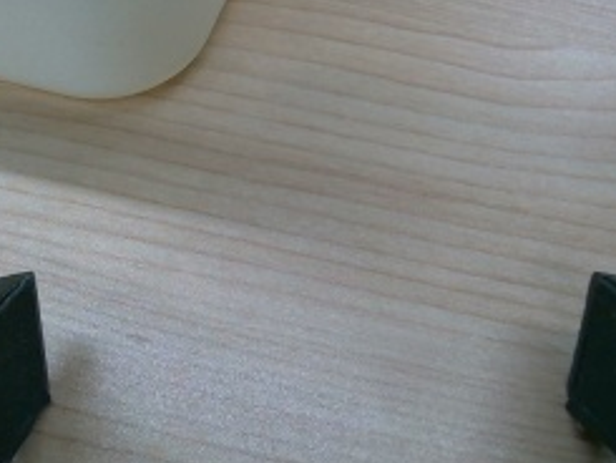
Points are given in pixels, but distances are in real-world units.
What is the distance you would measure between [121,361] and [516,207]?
84mm

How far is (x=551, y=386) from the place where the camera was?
9.9 centimetres

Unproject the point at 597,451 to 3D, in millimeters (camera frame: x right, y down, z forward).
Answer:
(48, 37, 94)

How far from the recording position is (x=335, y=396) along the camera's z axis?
9.5 cm

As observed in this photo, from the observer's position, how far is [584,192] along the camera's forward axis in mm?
121

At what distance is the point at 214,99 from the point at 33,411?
0.077 m

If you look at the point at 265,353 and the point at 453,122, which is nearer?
the point at 265,353

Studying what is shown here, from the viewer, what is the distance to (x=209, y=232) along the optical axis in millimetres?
109

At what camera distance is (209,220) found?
0.363 ft

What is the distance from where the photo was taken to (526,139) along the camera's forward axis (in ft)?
0.416

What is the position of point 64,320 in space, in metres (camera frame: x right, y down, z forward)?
(-0.046, 0.017, 0.098)

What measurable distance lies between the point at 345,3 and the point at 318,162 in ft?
0.170

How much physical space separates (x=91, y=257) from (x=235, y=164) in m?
0.036

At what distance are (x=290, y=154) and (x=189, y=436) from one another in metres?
0.062

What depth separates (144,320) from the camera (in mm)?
99

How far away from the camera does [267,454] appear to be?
8.9 cm

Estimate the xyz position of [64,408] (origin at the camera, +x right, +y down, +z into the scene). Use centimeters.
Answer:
(-4.2, 3.1, 9.0)

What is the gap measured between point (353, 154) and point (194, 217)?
0.037 m

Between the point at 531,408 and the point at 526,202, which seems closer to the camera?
the point at 531,408

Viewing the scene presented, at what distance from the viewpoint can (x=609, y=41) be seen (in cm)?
14.4

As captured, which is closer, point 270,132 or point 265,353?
point 265,353
